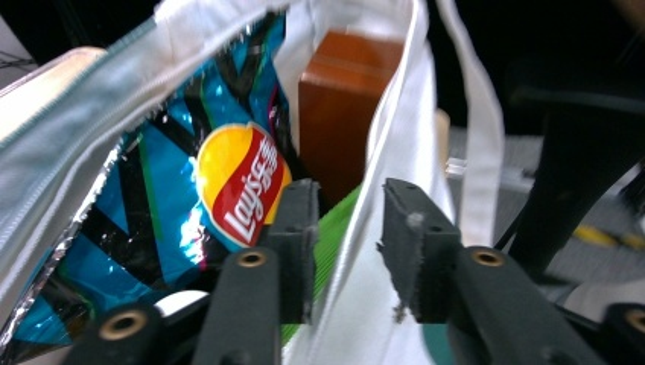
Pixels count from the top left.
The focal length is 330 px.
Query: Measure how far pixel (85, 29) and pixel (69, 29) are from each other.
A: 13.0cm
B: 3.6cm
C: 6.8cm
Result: C
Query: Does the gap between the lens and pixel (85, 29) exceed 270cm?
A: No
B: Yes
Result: A
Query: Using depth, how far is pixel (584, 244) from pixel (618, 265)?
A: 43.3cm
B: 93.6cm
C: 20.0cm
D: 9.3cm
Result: D
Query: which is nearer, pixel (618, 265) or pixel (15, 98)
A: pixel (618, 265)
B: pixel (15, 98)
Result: B
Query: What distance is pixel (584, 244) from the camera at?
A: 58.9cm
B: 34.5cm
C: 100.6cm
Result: C
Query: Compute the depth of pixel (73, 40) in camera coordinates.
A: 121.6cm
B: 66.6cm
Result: A
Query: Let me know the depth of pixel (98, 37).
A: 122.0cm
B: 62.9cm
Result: A
